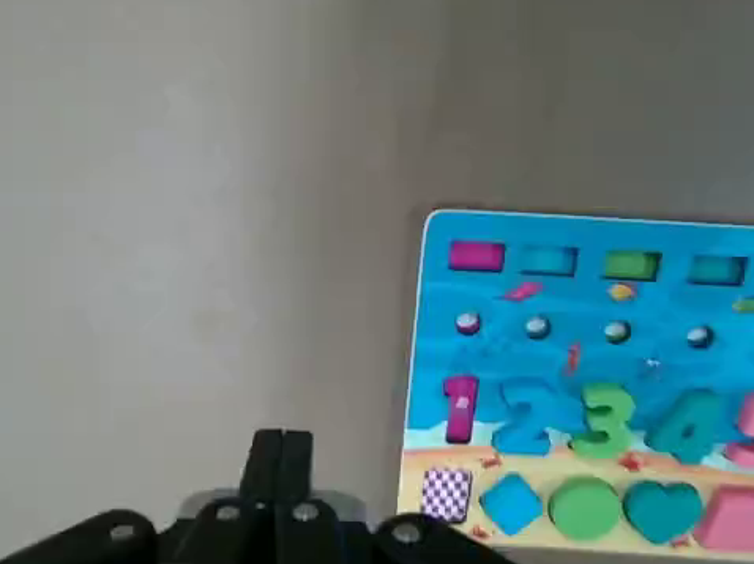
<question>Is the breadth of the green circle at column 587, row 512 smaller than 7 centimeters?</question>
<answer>Yes</answer>
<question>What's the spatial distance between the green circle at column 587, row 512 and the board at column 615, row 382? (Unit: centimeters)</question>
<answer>About 7.2 centimeters.</answer>
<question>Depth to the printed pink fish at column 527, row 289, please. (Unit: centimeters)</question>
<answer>About 28.3 centimeters from the camera.</answer>
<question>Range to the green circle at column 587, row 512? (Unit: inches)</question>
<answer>Somewhere near 12.2 inches.</answer>
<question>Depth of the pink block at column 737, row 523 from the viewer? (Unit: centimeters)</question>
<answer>30.8 centimeters.</answer>
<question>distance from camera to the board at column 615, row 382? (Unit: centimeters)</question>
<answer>Around 29.3 centimeters.</answer>
